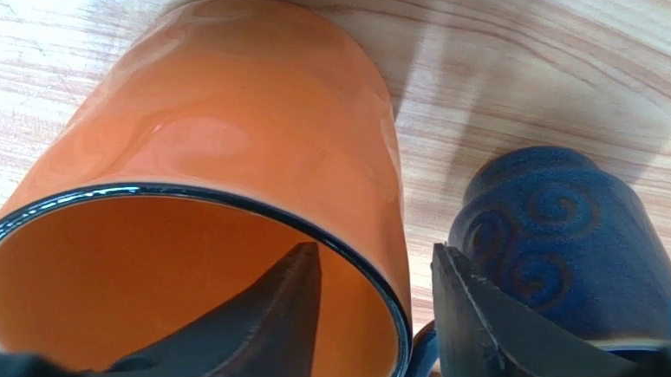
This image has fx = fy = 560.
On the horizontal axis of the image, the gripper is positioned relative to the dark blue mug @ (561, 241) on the left.
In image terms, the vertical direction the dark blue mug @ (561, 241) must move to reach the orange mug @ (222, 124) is up.
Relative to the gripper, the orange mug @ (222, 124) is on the left.
